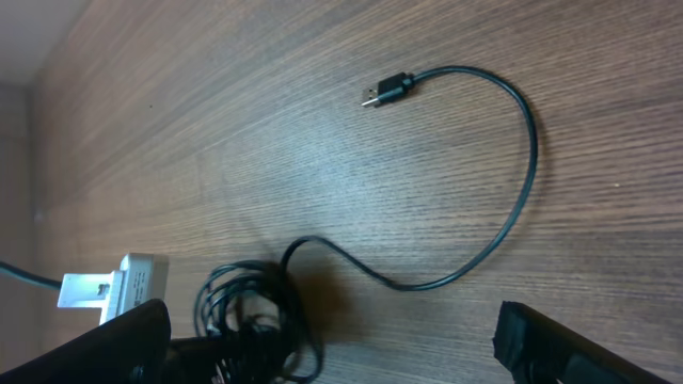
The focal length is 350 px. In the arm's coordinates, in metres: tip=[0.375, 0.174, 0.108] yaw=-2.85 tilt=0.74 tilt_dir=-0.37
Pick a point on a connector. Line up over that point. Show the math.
Connector: at (392, 89)
Spot straight below the gripper: (462, 255)
Gap right in the picture ≈ -0.040 m
Gap up in the picture ≈ 0.097 m
Picture right, in the arm's axes = (cos(yaw), sin(yaw)) = (cos(-2.85), sin(-2.85)) = (-0.958, -0.287)
Picture up, in the arm's axes = (-sin(yaw), cos(yaw)) = (0.287, -0.958)
Move = gap right × picture right + gap up × picture up = -0.040 × (-0.958, -0.287) + 0.097 × (0.287, -0.958) = (0.066, -0.081) m
New position = tip + move = (0.375, 0.174) + (0.066, -0.081) = (0.441, 0.093) m
Distance to move = √(0.066² + (-0.081)²) = 0.104 m
Already lined up (within 0.02 m)? 0.104 ≥ 0.02, so no
